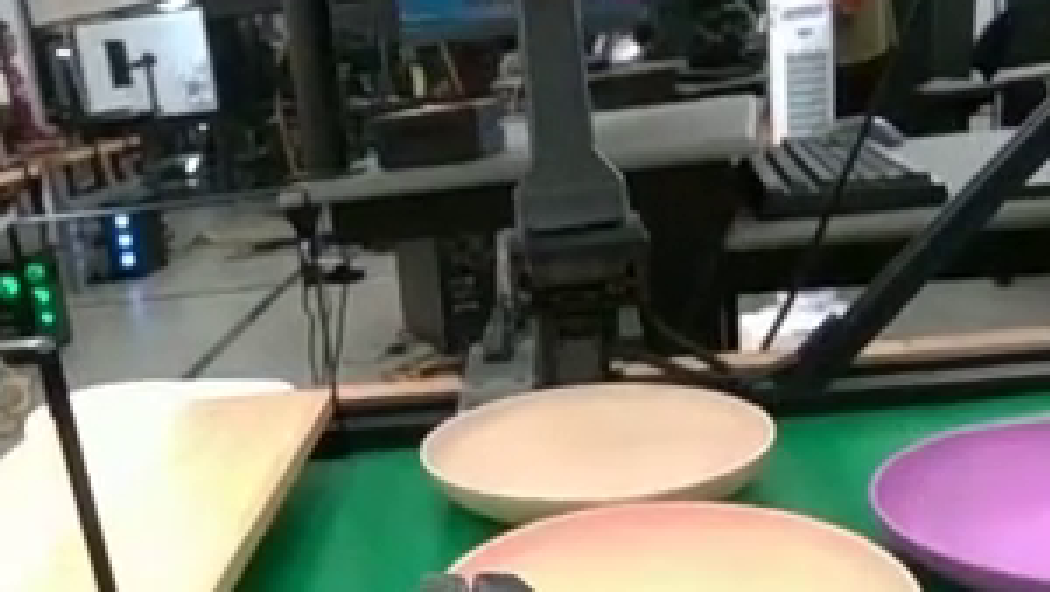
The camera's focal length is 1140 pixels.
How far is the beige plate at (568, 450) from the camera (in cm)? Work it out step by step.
True size: about 19.2 cm
Edge pixels: (426, 467), (774, 427)
Apparent size = sqrt((774 - 426)^2 + (467 - 427)^2) = 350 px
Distance = focal length * true size / apparent size = 1140 * 19.2 / 350 = 62.5 cm
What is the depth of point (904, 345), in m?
0.788
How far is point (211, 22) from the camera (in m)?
4.450
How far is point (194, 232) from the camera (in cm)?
487.9
